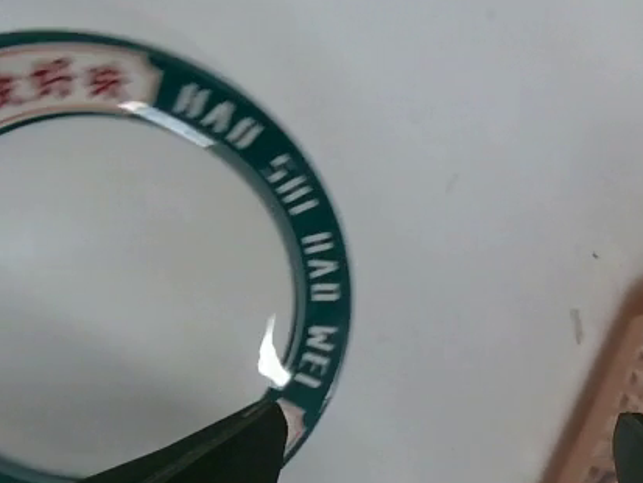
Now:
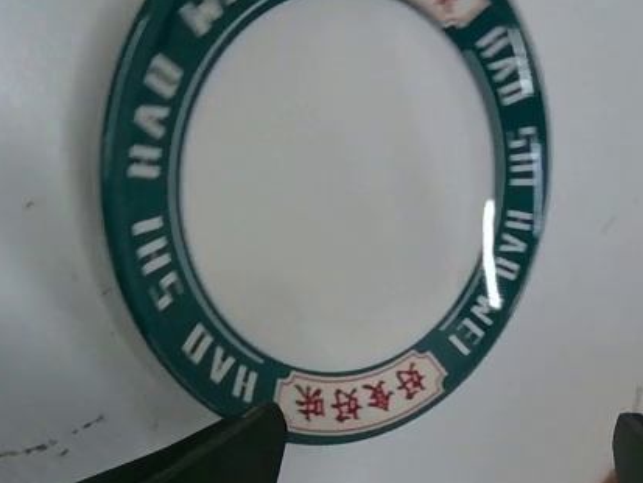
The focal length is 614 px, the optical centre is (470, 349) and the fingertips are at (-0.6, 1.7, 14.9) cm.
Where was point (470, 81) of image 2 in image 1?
[194, 144]
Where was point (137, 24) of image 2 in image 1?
out of view
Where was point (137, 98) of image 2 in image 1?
out of view
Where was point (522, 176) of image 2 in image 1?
[299, 202]
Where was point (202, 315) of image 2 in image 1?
[11, 480]
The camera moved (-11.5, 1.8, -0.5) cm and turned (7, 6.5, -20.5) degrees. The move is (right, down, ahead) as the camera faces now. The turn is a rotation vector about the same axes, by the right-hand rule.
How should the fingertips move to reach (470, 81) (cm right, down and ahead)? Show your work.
Same point in image 1: (194, 144)
Lens distortion: small
Without the rotation = (194, 144) rotated by (-7, -6.5, 20.5) degrees = (200, 119)
Disparity in x = 200 − 470 = -270 px
Pixels from centre = 200 − 470 = -270 px
Depth = (focal length × move right − pixels from centre × move ahead) / disparity = (614 × (-11.5) − (-270) × (-0.5)) / (-270) = (-7061 − 135) / (-270) = -7196 / (-270) = 26.7 cm
Right of the camera = (x − centre x) × depth / focal length = (470 − 470) × 26.7 / 614 = 0.0 cm
Down from the camera = (y − centre y) × depth / focal length = (81 − 349) × 26.7 / 614 = -11.7 cm
Offset = (right, down, depth) − fingertips = (0.0, -11.7, 26.7) − (-0.6, 1.7, 14.9) = (0.6, -13.4, 11.8) cm
Between the fingers? no
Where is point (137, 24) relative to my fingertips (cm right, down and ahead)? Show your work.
Same point in image 1: out of view, so can't triangulate
Depth by eye ≈ 16.1 cm
Right of the camera ≈ -8.9 cm
Down from the camera ≈ -8.7 cm
Offset = (right, down, depth) − fingertips = (-8.9, -8.7, 16.1) − (-0.6, 1.7, 14.9) = (-8.3, -10.4, 1.2) cm
Between the fingers? no
